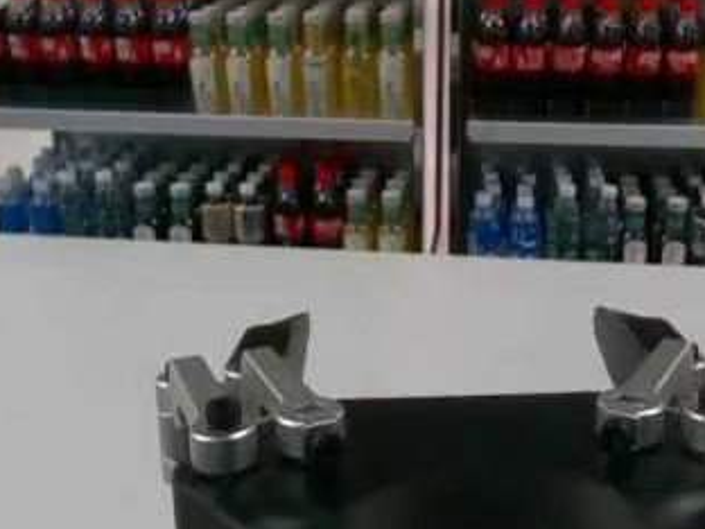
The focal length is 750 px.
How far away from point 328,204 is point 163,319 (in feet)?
3.19

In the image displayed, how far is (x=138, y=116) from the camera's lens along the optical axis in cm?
148.9

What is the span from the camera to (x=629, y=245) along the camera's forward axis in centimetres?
141.4

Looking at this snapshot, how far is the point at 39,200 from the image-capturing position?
162.3cm

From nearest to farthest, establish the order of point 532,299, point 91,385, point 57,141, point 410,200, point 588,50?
point 91,385 < point 532,299 < point 588,50 < point 410,200 < point 57,141

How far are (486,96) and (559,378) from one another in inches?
40.16

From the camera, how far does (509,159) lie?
1.63m

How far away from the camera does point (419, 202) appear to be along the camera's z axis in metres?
1.42

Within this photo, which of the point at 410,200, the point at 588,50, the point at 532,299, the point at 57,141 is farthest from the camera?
the point at 57,141

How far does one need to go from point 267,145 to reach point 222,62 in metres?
0.30

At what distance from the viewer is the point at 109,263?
65.3 cm

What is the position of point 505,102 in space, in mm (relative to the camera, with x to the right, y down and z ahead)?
(291, -308, 1391)

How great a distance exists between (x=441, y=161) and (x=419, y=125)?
8.1 cm

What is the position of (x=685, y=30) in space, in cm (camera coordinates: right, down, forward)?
(60.8, -42.8, 127.3)

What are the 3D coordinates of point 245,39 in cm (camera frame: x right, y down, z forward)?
(-20.0, -42.8, 144.7)

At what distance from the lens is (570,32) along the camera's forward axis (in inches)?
51.75

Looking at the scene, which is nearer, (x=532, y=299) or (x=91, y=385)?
(x=91, y=385)

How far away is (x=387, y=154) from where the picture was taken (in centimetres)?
168.1

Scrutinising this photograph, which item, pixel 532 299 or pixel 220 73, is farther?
pixel 220 73

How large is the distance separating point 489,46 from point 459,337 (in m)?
0.96

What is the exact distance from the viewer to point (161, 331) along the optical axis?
1.785 ft

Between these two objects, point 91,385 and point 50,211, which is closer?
point 91,385

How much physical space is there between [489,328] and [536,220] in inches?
37.79
